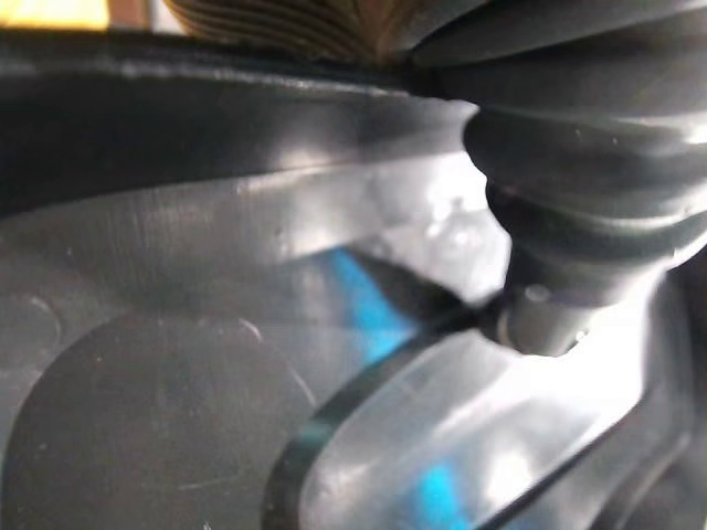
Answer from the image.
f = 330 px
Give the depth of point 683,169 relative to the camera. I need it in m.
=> 0.043 m
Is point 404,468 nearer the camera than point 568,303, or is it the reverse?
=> point 568,303
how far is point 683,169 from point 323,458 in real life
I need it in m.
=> 0.101 m
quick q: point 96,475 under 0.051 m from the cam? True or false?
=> false
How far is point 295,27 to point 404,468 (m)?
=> 0.133 m
